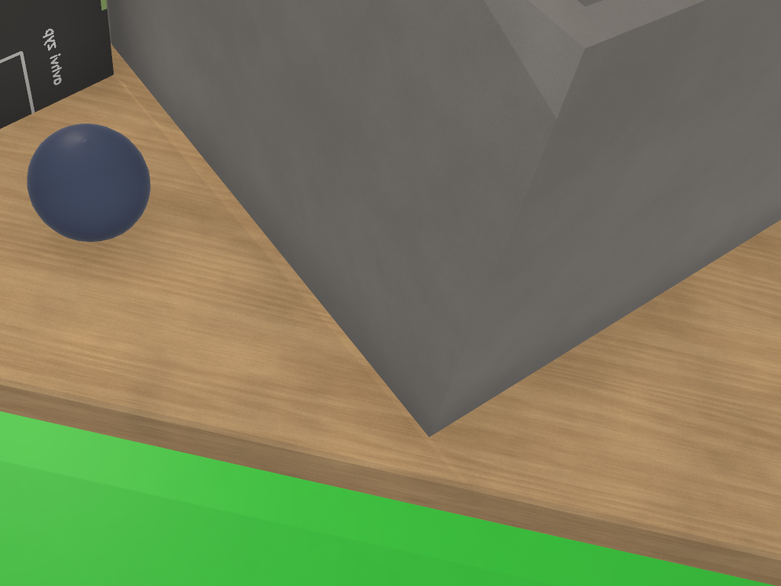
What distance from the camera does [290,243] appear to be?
17.86 inches

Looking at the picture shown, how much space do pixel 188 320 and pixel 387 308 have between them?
0.102 m

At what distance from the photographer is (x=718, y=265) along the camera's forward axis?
0.513m

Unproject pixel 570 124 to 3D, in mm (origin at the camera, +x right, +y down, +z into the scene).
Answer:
(54, -51, 273)

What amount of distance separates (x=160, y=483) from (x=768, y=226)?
96.0cm

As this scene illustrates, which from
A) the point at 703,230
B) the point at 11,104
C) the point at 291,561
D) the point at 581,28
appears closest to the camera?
the point at 581,28

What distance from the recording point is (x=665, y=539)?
0.413m

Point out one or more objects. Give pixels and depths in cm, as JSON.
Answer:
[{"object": "ball", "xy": [88, 182], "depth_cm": 41.2}]

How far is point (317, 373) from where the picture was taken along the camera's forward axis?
0.428 m

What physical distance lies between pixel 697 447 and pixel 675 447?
11mm

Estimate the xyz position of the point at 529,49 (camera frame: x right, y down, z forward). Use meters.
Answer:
(0.040, -0.070, 0.262)

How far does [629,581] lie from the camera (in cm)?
128.9

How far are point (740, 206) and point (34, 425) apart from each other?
43.17 inches

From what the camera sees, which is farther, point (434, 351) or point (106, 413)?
point (106, 413)

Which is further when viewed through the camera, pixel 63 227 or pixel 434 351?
pixel 63 227

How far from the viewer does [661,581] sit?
1.298 meters

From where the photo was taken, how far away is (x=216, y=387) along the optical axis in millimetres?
415

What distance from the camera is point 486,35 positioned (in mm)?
274
